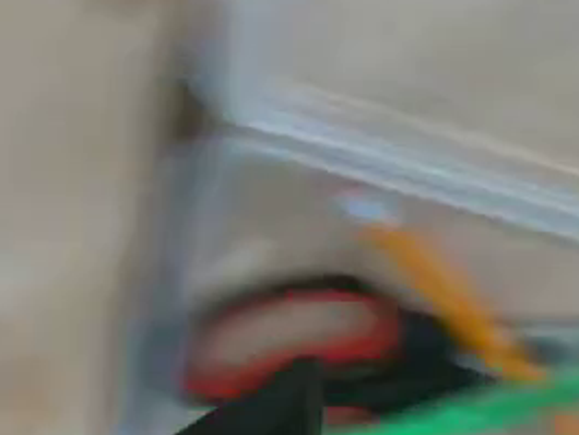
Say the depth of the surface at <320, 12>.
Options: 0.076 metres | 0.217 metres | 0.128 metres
0.217 metres
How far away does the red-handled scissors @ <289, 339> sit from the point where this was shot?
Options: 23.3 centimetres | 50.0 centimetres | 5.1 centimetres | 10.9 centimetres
23.3 centimetres
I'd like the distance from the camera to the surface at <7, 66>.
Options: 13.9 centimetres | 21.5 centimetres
21.5 centimetres
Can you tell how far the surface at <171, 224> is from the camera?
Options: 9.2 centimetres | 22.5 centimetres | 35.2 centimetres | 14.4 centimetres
22.5 centimetres
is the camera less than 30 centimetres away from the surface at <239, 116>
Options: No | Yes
Yes
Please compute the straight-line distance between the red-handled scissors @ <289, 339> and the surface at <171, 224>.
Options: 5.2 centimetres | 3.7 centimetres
5.2 centimetres
